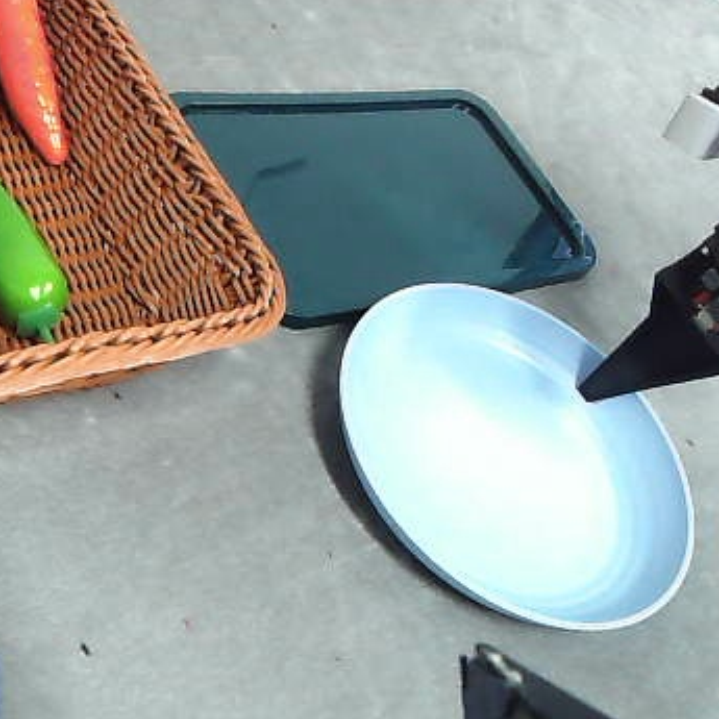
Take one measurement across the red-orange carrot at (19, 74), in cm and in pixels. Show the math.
True span ≈ 2.5 cm
Edges: (1, 80), (52, 66)
Apparent span = √((52 - 1)² + (80 - 66)²) = 53 px
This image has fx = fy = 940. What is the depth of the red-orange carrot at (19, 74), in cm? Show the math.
Distance from the camera = focal length × true span / apparent span = 940 × 2.5 / 53 = 44.3 cm
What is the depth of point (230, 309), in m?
0.414
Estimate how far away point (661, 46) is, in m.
0.834
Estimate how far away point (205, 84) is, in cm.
55.6
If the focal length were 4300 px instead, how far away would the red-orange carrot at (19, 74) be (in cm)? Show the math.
Distance from the camera = focal length × true span / apparent span = 4300 × 2.5 / 53 = 202.8 cm
